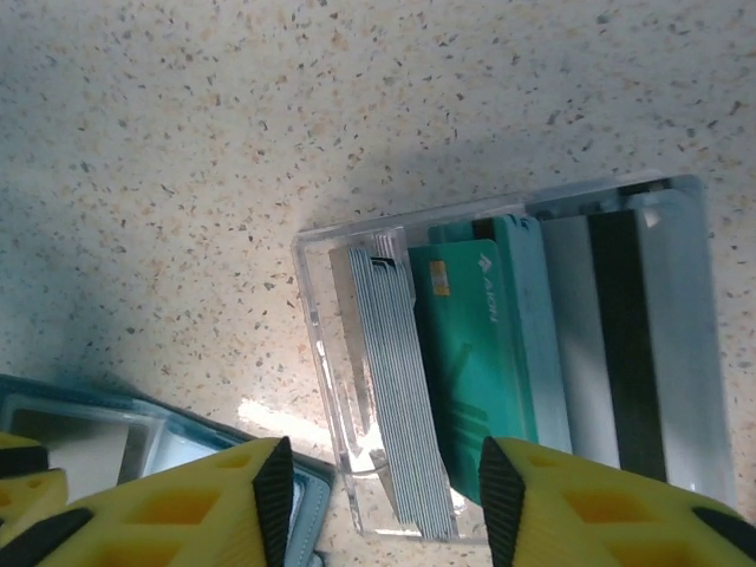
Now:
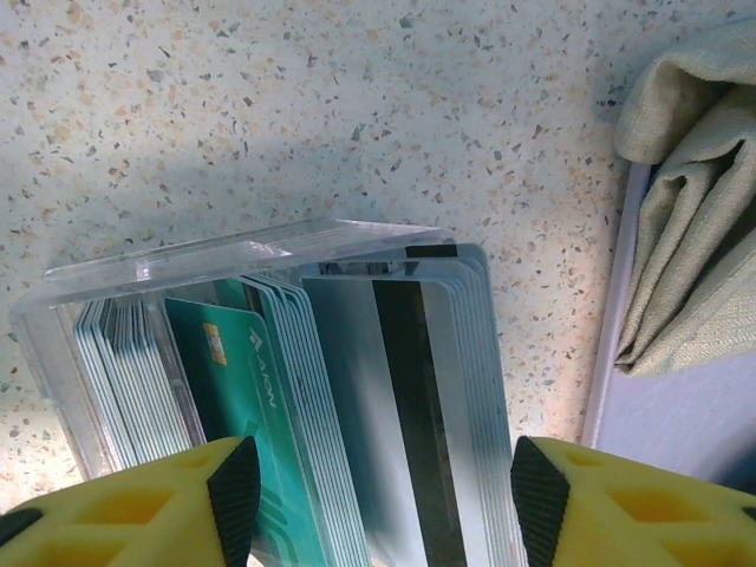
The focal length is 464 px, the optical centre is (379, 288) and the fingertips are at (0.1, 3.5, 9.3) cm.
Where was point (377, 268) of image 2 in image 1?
[589, 209]
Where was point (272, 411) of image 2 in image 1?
[492, 326]
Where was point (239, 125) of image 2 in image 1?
[451, 116]
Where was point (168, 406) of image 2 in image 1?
[409, 319]
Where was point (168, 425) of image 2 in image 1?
[407, 335]
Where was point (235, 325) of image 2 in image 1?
[465, 255]
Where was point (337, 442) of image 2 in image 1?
[552, 348]
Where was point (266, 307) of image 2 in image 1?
[500, 232]
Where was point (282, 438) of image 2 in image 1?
[499, 350]
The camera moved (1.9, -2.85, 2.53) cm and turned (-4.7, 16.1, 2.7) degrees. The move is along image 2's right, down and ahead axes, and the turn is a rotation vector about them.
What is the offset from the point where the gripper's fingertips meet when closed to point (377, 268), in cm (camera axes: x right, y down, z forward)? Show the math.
Match in image 1: (589, 209)
Lens distortion: small
Without the rotation = (589, 209) rotated by (4.7, -16.1, -2.7) degrees = (444, 171)
Parallax in y = 171 − 268 = -97 px
Pixels from centre = 171 − 288 = -117 px
Depth = (focal length × move down − pixels from centre × move ahead) / parallax = (464 × (-2.85) − (-117) × 2.53) / (-97) = (-1322.4 − (-296.01)) / (-97) = -1026.39 / (-97) = 10.6 cm
Right of the camera = (x − centre x) × depth / focal length = (377 − 379) × 10.6 / 464 = 0.0 cm
Down from the camera = (y − centre y) × depth / focal length = (268 − 288) × 10.6 / 464 = -0.5 cm
Offset = (right, down, depth) − fingertips = (0.0, -0.5, 10.6) − (0.1, 3.5, 9.3) = (-0.1, -4.0, 1.3) cm
Would closing now pinch that exact spot? no
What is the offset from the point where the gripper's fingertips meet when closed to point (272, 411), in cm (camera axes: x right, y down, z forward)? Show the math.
Match in image 1: (492, 326)
Lens distortion: small
Without the rotation = (492, 326) rotated by (4.7, -16.1, -2.7) degrees = (360, 285)
Parallax in y = 285 − 411 = -126 px
Pixels from centre = 285 − 288 = -3 px
Depth = (focal length × move down − pixels from centre × move ahead) / parallax = (464 × (-2.85) − (-3) × 2.53) / (-126) = (-1322.4 − (-7.59)) / (-126) = -1314.81 / (-126) = 10.4 cm
Right of the camera = (x − centre x) × depth / focal length = (272 − 379) × 10.4 / 464 = -2.4 cm
Down from the camera = (y − centre y) × depth / focal length = (411 − 288) × 10.4 / 464 = 2.8 cm
Offset = (right, down, depth) − fingertips = (-2.4, 2.8, 10.4) − (0.1, 3.5, 9.3) = (-2.5, -0.7, 1.1) cm
Would closing now pinch that exact spot? maybe
